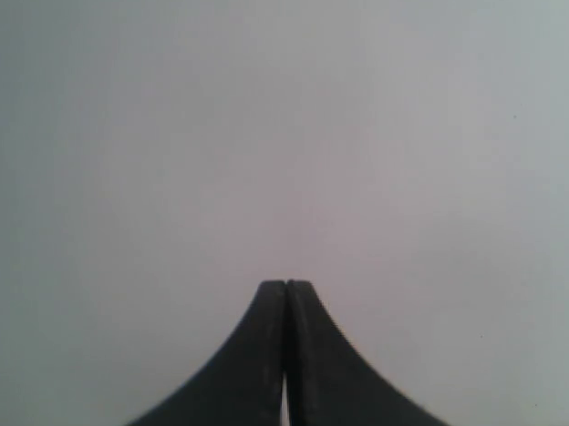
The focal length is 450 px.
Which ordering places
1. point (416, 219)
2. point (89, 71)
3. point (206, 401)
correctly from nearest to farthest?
point (206, 401) → point (89, 71) → point (416, 219)

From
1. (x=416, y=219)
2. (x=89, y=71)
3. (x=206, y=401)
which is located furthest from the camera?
(x=416, y=219)

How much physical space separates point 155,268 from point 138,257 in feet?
0.10

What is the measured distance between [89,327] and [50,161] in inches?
10.02

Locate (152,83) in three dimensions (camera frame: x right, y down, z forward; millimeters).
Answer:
(-194, -191, 655)

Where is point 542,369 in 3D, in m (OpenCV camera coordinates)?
(0.425, 0.257, 0.759)

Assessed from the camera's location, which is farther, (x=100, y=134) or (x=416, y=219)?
(x=416, y=219)

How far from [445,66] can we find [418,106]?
7.3cm

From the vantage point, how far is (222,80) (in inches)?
26.05

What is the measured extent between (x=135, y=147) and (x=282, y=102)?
22.9 centimetres

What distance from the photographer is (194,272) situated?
0.69 meters

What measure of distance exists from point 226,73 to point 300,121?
0.430 feet

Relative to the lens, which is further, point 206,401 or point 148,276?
point 148,276

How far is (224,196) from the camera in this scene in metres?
0.68

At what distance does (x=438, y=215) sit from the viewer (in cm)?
70.9

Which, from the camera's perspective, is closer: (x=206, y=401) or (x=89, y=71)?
(x=206, y=401)

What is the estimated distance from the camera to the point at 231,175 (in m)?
0.68

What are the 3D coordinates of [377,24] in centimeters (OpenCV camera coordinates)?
(14.1, -28.5, 66.7)

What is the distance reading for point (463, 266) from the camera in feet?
2.37

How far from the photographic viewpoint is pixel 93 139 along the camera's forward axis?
65.9 cm

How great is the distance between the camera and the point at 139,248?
0.68 meters

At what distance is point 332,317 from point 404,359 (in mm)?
140

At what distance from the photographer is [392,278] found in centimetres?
72.0
